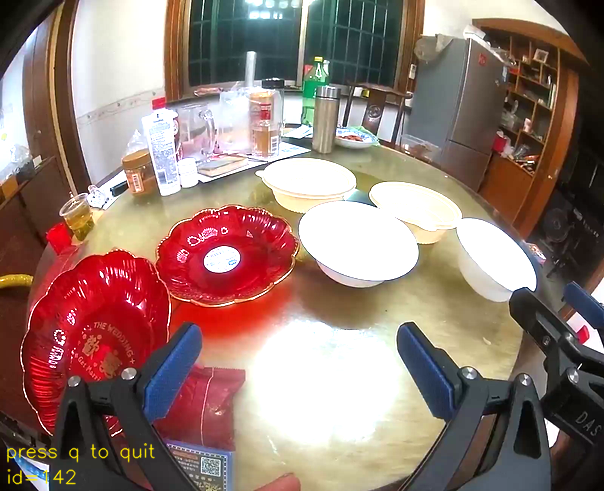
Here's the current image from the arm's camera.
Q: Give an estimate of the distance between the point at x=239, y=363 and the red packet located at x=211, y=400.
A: around 5.5 centimeters
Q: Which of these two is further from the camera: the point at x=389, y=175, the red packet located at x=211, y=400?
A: the point at x=389, y=175
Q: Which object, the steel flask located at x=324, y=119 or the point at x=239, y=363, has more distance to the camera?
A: the steel flask located at x=324, y=119
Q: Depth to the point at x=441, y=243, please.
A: around 37.2 centimeters
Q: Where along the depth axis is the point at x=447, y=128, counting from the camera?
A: around 113.8 centimeters
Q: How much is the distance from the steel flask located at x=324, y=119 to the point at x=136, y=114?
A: around 145.7 centimeters
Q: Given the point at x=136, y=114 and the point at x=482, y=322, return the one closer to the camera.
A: the point at x=482, y=322
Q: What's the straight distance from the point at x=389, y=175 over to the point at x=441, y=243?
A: around 28.0 centimeters
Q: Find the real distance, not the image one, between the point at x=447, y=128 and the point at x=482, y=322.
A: around 147.1 centimeters
